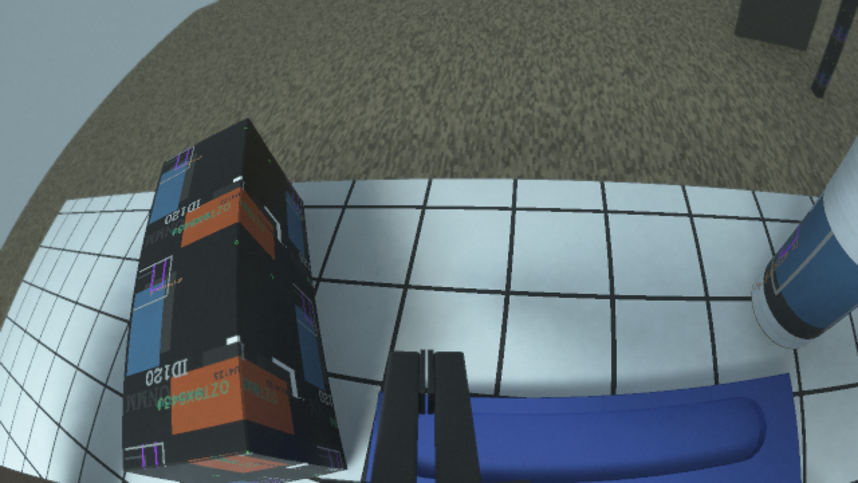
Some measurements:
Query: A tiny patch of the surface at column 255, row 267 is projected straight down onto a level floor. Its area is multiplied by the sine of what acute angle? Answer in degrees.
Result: 0
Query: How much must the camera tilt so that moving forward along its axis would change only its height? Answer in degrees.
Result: 36
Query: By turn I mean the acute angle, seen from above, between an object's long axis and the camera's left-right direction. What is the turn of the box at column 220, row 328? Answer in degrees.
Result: 73
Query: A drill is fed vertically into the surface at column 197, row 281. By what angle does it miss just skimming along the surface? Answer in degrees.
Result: 90
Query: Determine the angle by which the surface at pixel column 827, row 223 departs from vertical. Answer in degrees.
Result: 0
